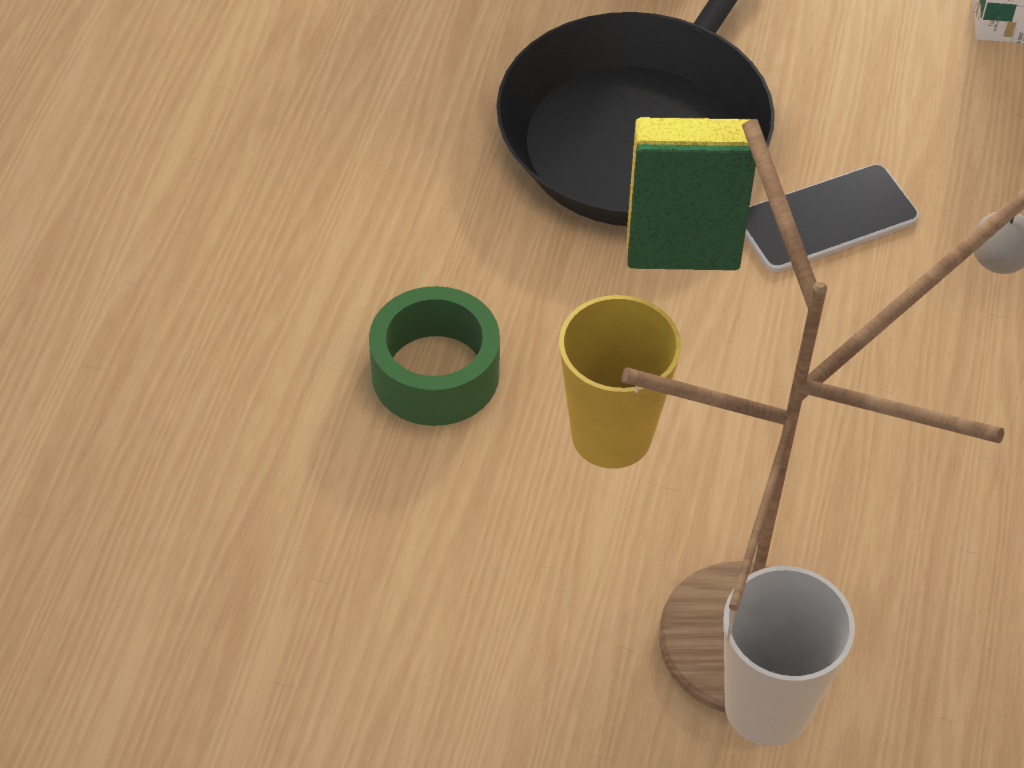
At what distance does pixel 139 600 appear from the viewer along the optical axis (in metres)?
1.462

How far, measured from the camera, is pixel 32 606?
4.782 feet

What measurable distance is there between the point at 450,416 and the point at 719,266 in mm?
361

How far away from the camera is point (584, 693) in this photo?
142.1 centimetres

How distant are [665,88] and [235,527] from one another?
58.1 cm

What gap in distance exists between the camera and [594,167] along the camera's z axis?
1.719 meters

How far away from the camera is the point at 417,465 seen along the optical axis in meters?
1.536

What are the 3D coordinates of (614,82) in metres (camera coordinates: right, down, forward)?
(0.092, -0.272, 1.780)

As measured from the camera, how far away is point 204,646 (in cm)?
144.0

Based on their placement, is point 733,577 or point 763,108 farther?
point 763,108

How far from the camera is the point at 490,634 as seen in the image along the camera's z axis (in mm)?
1448

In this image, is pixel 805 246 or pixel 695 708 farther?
pixel 805 246

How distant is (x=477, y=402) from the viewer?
1.556m

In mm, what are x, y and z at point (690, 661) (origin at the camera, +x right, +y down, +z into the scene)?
(128, 200, 1421)

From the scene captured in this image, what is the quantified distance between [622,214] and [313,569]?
0.404 meters

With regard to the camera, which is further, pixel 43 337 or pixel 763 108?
pixel 763 108

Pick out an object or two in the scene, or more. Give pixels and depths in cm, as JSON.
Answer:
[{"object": "cup", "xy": [603, 358], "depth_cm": 127.7}]

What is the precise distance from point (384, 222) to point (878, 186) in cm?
42.6
